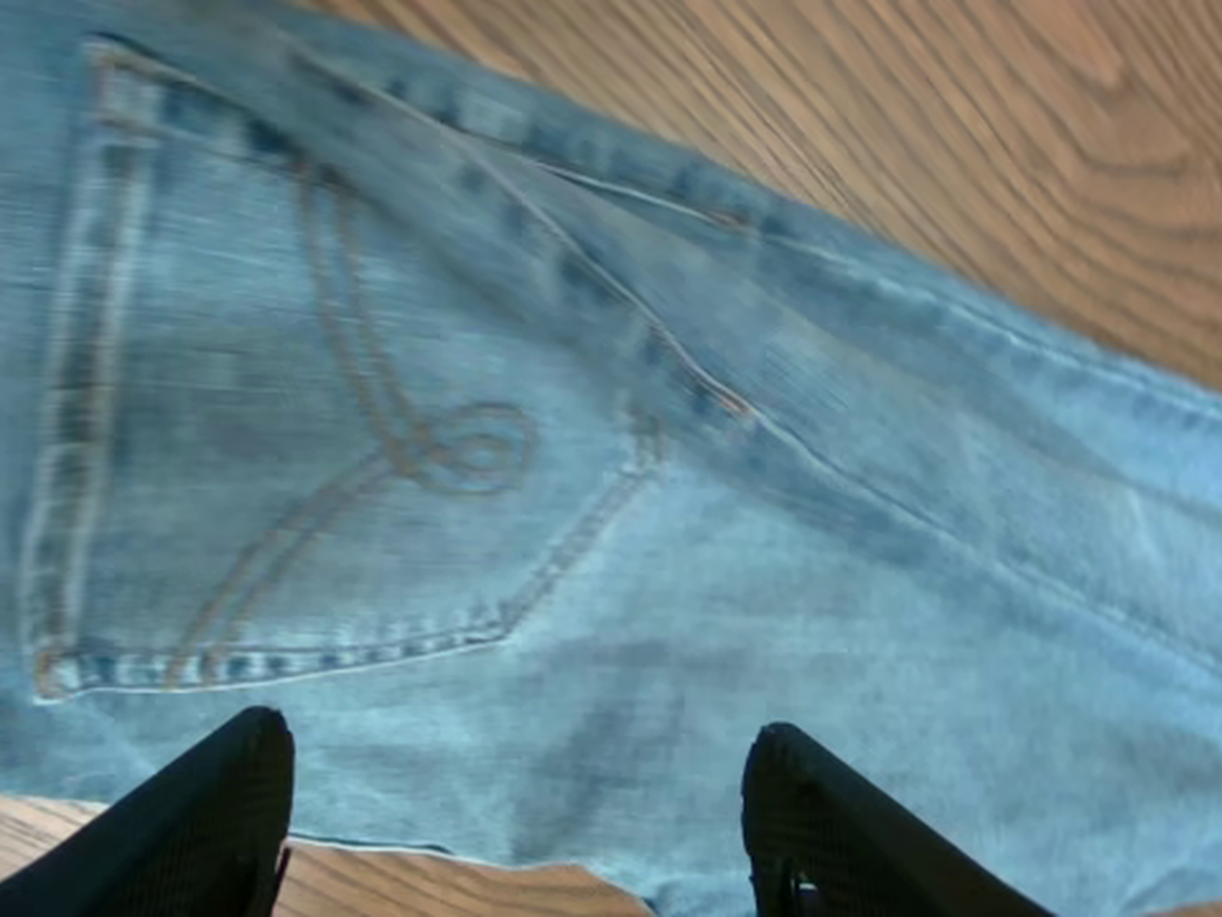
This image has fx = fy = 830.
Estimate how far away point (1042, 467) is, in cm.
26.9
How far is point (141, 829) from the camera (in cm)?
6.5
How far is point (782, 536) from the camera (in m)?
0.255
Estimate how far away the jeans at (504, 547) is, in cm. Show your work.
Physical span ≈ 22.1 cm
Opposite edges: (455, 853), (576, 107)
Span in pixels = √((576 − 455)² + (853 − 107)²) = 756 px
Depth = focal length × physical span / span in pixels = 830 × 22.1 / 756 = 24.3 cm
